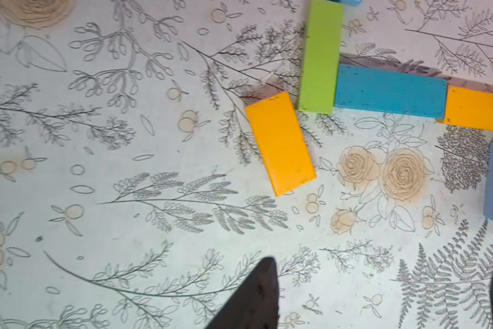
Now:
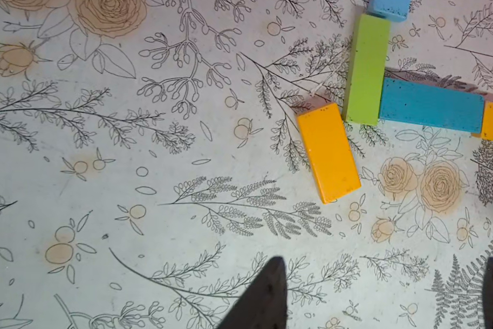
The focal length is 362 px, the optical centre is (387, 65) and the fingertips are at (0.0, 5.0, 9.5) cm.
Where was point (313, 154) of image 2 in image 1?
[265, 145]
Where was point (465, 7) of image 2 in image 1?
out of view
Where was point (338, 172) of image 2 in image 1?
[292, 163]
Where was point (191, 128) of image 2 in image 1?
[131, 123]
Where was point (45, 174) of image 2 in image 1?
out of view
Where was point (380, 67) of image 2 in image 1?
[335, 53]
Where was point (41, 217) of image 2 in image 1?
out of view
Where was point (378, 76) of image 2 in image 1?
[333, 63]
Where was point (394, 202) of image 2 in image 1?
[355, 192]
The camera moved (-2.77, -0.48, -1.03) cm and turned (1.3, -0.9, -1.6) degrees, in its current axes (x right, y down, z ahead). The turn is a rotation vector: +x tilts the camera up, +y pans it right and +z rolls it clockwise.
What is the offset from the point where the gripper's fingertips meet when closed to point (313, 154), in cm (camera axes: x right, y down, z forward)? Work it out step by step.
In image 1: (265, 145)
Lens distortion: small
Corrected for the turn = (265, 145) rotated by (-1.3, 0.9, 1.6) degrees = (268, 150)
Disparity in x = 268 - 313 = -45 px
Pixels from centre = 268 - 387 = -119 px
Depth = (focal length · move right - pixels from centre · move ahead) / disparity = (362 · (-2.77) - (-119) · (-1.03)) / (-45) = (-1002.74 - 122.57) / (-45) = -1125.31 / (-45) = 25.0 cm
Right of the camera ≈ -5.1 cm
Down from the camera ≈ 5.7 cm
From the fingertips = (right, down, depth) - fingertips = (-5.1, 5.7, 25.0) - (0.0, 5.0, 9.5) = (-5.1, 0.7, 15.5) cm
Between the fingers? no
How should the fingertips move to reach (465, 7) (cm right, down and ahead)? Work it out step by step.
In image 1: out of view, so can't triangulate
Estimated depth ≈ 31.0 cm
Right of the camera ≈ 6.6 cm
Down from the camera ≈ -4.7 cm
From the fingertips = (right, down, depth) - fingertips = (6.6, -4.7, 31.0) - (0.0, 5.0, 9.5) = (6.6, -9.7, 21.5) cm
Between the fingers? no
